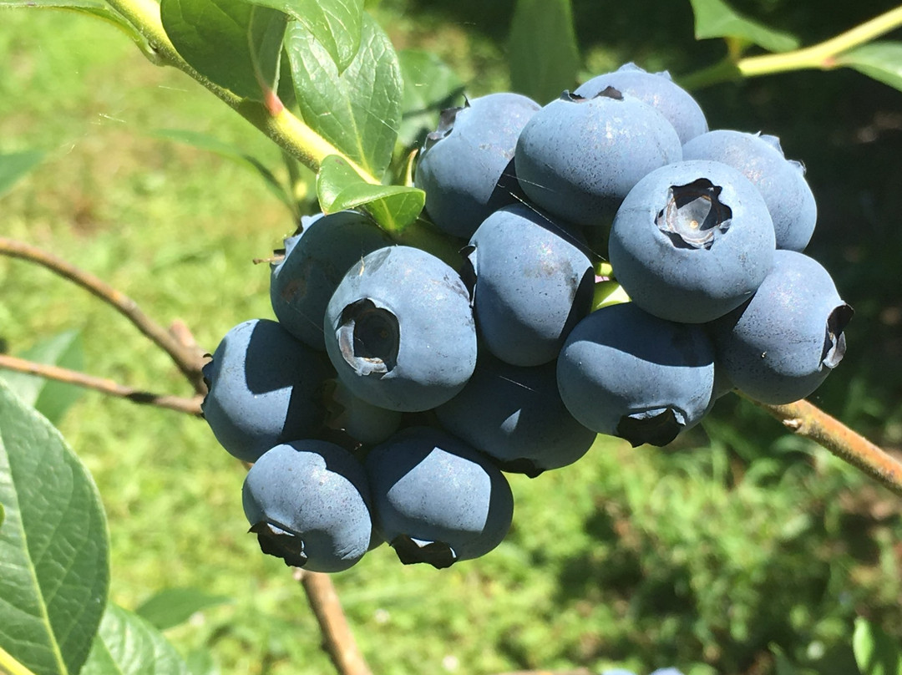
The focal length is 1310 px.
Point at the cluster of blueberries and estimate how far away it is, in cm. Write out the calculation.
Pixel: (519, 322)
Opposite edges: (240, 457), (803, 177)
Span in the image = √((803 - 240)² + (457 - 177)²) = 629 px
Physical span ≈ 6.4 cm
Depth = focal length × physical span / span in the image = 1310 × 6.4 / 629 = 13.3 cm
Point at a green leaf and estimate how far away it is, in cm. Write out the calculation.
Pixel: (350, 93)
Opposite edges: (300, 23), (387, 164)
Span in the image = √((387 - 300)² + (164 - 23)²) = 166 px
Physical span ≈ 1.9 cm
Depth = focal length × physical span / span in the image = 1310 × 1.9 / 166 = 15.0 cm
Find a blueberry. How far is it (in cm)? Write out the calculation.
Pixel: (691, 241)
Opposite edges: (625, 290), (758, 192)
Span in the image = √((758 - 625)² + (290 - 192)²) = 165 px
Physical span ≈ 1.6 cm
Depth = focal length × physical span / span in the image = 1310 × 1.6 / 165 = 12.7 cm
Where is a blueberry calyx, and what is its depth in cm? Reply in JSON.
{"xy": [369, 337], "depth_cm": 13.2}
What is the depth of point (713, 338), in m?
0.133
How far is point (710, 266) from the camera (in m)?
0.123
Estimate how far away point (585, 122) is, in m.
0.132
